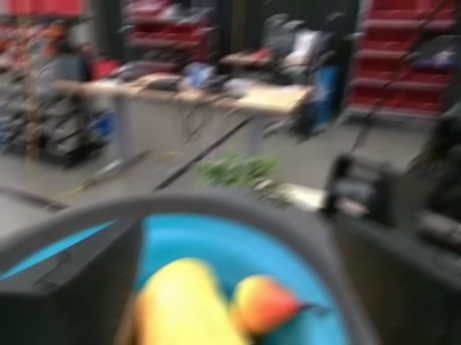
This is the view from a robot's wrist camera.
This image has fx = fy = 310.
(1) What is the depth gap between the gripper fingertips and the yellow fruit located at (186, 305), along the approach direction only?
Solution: The gripper's remaining advance to be level with the yellow fruit located at (186, 305) is 3.5 centimetres.
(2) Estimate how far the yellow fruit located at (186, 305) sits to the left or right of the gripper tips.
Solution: The lateral move that lines the hand up with the yellow fruit located at (186, 305) is 2.4 centimetres left.
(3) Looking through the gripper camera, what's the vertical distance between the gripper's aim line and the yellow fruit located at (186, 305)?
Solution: In the eye-in-hand camera, the up/down gap between the gripper's aim and the yellow fruit located at (186, 305) is 6.6 centimetres down.
